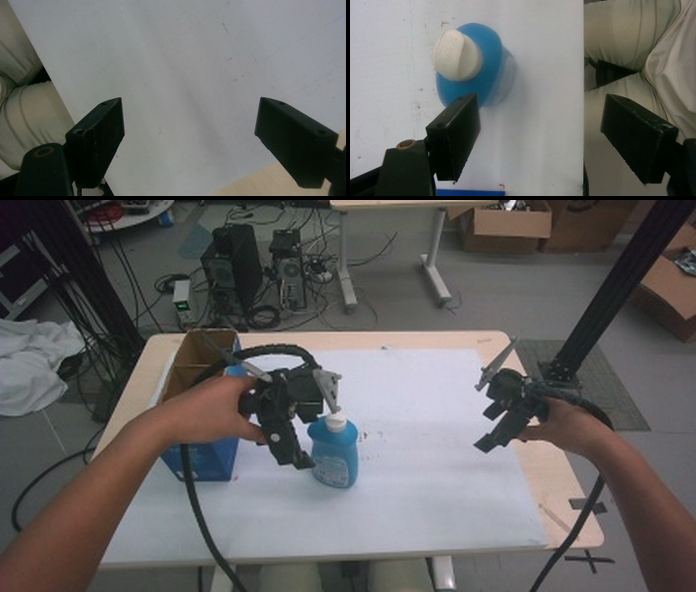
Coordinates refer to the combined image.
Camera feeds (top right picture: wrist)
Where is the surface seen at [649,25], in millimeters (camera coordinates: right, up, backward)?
(291, 165, -402)

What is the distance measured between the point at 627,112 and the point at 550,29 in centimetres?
25.3

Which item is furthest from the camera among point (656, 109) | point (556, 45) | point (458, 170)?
point (656, 109)

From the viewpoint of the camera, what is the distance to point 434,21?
30.6 centimetres

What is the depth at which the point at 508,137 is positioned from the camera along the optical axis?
0.313 meters

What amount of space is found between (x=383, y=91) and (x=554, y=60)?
0.310m

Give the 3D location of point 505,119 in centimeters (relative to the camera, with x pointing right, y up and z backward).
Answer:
(-3.0, -3.9, -31.2)

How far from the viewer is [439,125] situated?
0.071 meters

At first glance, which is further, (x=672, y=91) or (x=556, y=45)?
(x=672, y=91)

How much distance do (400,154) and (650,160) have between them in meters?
0.095

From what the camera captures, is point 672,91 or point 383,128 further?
point 672,91

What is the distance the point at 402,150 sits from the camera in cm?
6.5

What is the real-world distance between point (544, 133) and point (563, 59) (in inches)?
5.26

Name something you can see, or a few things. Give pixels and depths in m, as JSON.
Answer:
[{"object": "bottle", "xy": [490, 69], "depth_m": 0.145}]

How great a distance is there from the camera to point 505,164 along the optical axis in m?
0.316

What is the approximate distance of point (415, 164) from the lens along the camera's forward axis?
57 millimetres

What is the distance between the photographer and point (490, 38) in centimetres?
14.5

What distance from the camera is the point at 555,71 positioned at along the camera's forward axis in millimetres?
306
